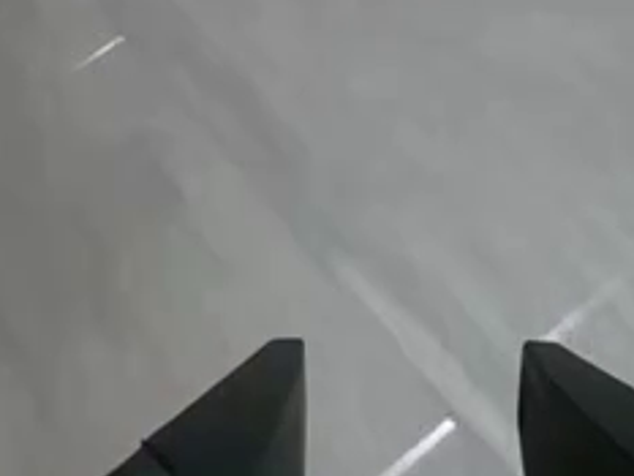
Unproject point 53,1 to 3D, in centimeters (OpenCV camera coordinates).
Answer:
(-7.4, -6.7, 24.7)

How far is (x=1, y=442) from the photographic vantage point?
0.640 ft

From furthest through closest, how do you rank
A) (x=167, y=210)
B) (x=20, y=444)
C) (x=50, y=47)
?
1. (x=50, y=47)
2. (x=167, y=210)
3. (x=20, y=444)

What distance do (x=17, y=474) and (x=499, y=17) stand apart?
16.0cm

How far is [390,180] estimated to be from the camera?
0.21 m

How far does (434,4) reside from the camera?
0.760 feet

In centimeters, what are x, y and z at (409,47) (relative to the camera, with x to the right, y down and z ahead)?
(2.4, -4.9, 22.7)

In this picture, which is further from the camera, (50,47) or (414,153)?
(50,47)

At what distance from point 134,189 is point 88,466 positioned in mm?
67

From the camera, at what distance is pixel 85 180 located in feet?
0.72

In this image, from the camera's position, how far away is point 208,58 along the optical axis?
0.764 ft

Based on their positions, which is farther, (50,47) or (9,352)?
(50,47)

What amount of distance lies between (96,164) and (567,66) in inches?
4.76

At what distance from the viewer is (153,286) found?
20.7 cm

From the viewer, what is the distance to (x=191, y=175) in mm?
218

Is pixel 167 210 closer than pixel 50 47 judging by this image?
Yes

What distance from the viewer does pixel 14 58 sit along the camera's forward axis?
9.46 inches

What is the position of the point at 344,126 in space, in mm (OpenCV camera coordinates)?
(7, -28, 219)

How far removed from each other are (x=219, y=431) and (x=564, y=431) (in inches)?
1.38

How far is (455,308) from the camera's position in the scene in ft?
0.64

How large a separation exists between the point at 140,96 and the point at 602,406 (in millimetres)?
172

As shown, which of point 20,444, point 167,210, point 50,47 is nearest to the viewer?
point 20,444
